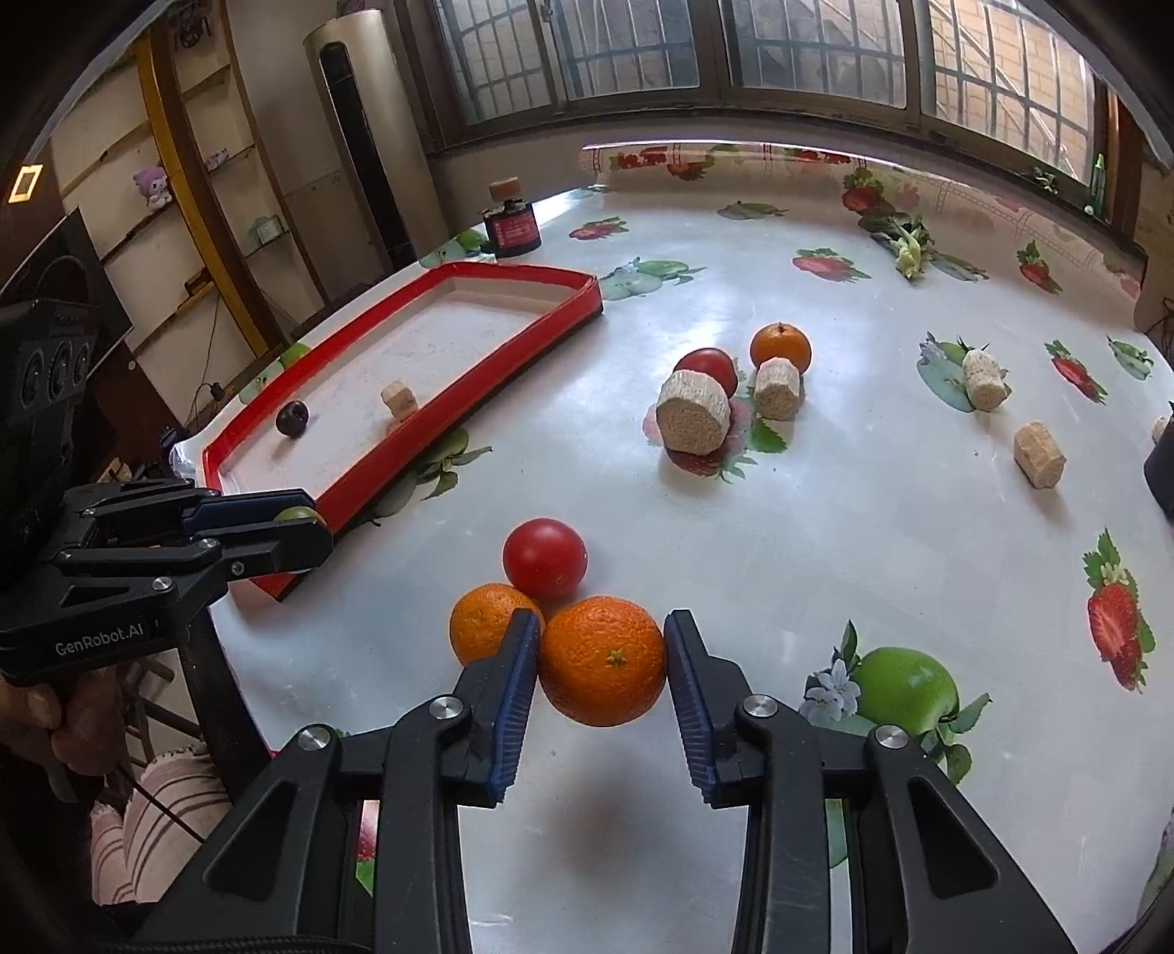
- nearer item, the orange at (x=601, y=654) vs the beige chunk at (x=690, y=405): The orange.
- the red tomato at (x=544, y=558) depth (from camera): 16.4 centimetres.
